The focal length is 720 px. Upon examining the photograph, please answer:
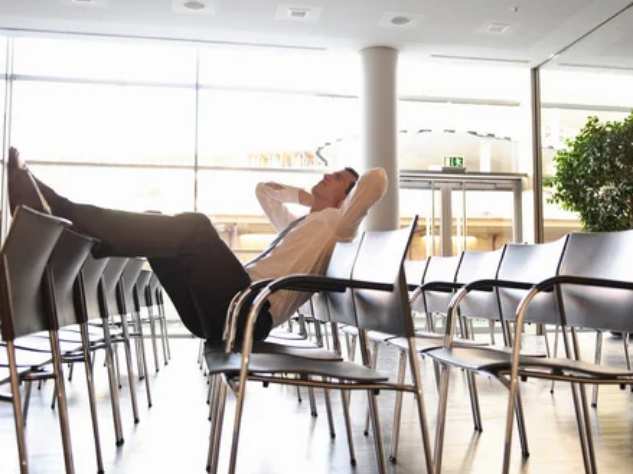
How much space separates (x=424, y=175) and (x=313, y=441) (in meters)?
6.56

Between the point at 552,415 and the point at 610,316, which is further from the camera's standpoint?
the point at 552,415

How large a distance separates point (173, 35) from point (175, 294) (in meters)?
5.98

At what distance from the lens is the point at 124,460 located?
2554 mm

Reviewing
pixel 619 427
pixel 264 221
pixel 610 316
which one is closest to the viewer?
pixel 610 316

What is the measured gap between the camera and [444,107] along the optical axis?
9273 millimetres

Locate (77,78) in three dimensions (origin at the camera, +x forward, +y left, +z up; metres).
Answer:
(8.58, 2.82, 1.87)

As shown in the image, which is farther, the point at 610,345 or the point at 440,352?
the point at 610,345

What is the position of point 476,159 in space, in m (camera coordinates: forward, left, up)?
(9.37, -2.11, 1.03)

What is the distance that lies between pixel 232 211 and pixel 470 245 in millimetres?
3059

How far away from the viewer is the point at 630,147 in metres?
6.08

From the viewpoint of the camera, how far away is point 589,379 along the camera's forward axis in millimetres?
1785

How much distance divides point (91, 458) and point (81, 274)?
0.68 m

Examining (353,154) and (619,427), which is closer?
(619,427)

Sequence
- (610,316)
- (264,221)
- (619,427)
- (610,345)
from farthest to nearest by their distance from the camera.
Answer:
(264,221)
(610,345)
(619,427)
(610,316)

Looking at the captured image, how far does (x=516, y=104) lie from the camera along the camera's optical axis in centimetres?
932

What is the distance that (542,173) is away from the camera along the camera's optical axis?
9010mm

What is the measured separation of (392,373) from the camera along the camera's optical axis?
15.9 feet

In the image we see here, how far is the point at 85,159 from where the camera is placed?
860 centimetres

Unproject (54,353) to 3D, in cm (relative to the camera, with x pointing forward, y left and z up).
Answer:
(189, 68, -30)

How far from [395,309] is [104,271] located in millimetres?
1677

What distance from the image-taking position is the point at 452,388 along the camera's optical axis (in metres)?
4.30

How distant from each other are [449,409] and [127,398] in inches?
68.2
